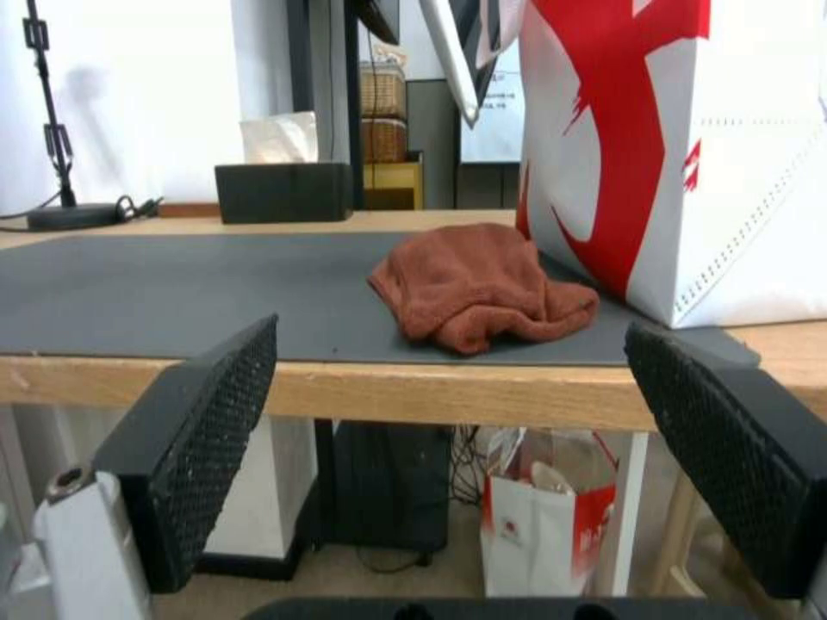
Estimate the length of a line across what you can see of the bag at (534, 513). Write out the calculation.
Real size ~ 27.0 cm
Edges: (482, 510), (608, 518)
Apparent size = sqrt((608 - 482)**2 + (518 - 510)**2) = 126 px
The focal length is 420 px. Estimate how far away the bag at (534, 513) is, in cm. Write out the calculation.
Depth = focal length * real size / apparent size = 420 * 27.0 / 126 = 90.0 cm
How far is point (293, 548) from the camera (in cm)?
115.1
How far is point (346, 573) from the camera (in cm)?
112.1
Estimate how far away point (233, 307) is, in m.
0.338
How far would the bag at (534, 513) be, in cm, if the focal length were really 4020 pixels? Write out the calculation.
Depth = focal length * real size / apparent size = 4020 * 27.0 / 126 = 861.4 cm
